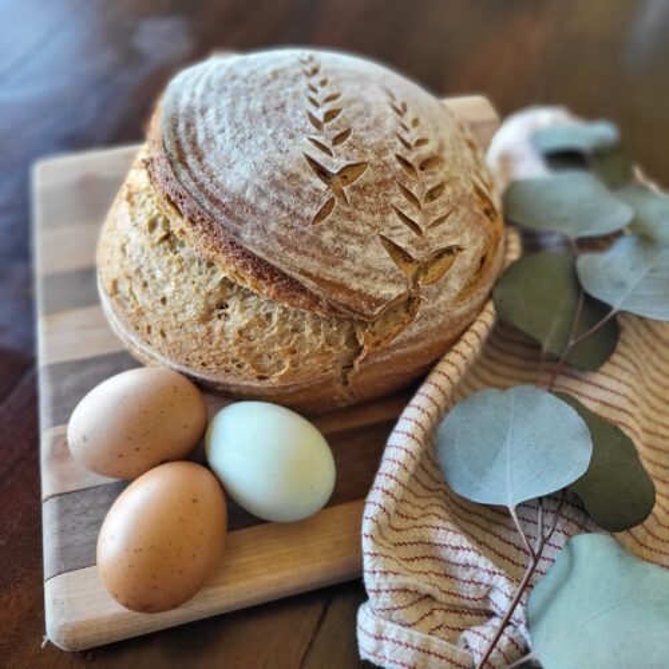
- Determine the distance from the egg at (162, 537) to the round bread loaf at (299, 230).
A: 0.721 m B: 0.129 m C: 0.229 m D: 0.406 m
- B
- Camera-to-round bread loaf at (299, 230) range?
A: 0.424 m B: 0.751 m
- A
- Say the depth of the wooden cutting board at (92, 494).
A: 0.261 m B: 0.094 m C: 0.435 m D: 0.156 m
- C
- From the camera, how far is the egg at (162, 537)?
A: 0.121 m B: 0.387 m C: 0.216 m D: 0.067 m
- B
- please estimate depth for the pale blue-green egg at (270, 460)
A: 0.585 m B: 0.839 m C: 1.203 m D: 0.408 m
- D
